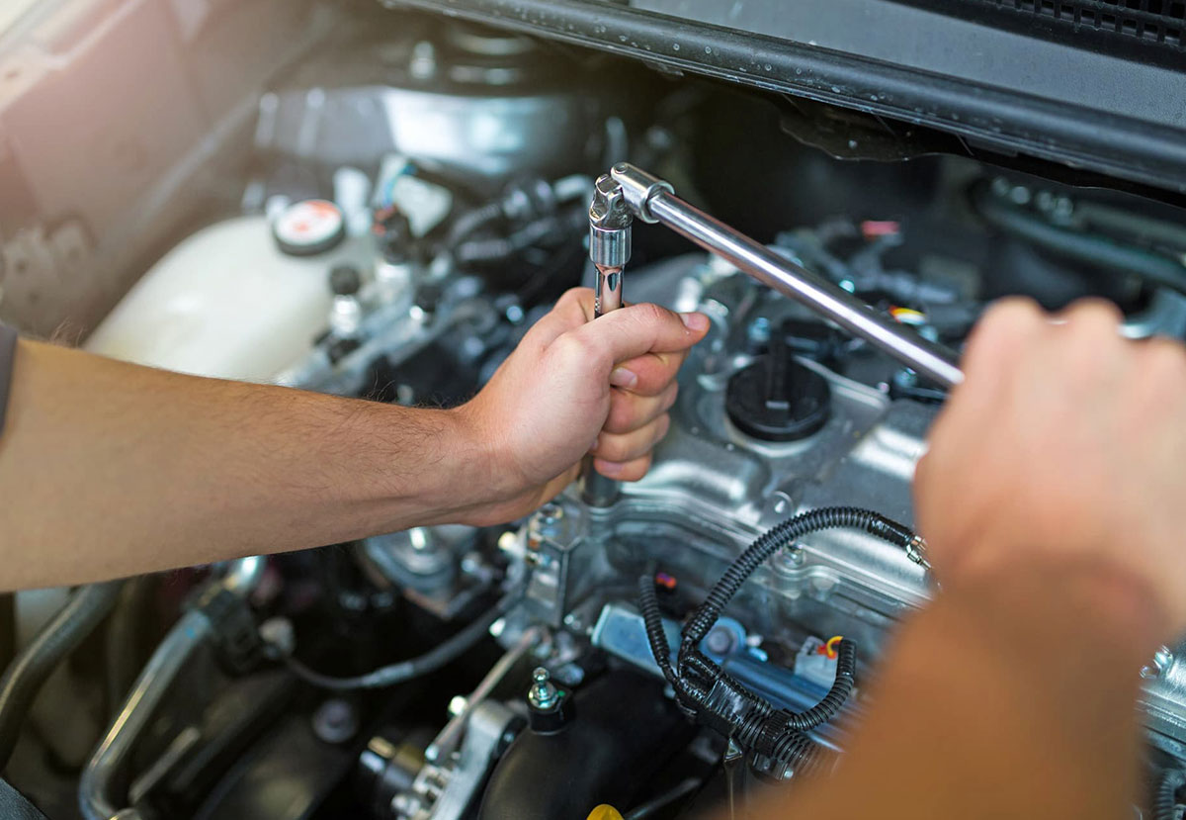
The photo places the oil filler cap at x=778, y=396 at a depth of 967mm.
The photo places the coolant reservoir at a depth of 1150mm.
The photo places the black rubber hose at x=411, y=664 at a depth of 1080mm.
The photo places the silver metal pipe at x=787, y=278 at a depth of 828mm.
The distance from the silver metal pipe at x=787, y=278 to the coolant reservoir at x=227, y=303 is 489mm.
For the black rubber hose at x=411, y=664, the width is 12mm.
